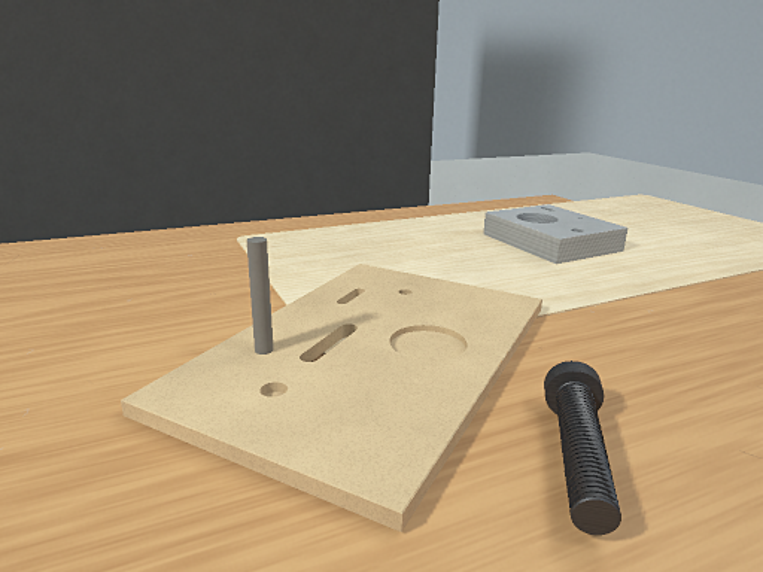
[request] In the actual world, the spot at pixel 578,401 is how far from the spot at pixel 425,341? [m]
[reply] 0.097
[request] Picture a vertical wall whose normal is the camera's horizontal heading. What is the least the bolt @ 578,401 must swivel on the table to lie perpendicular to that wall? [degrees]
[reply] 12
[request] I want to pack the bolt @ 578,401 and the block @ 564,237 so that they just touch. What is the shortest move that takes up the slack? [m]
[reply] 0.206
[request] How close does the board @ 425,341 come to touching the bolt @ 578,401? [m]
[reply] 0.024
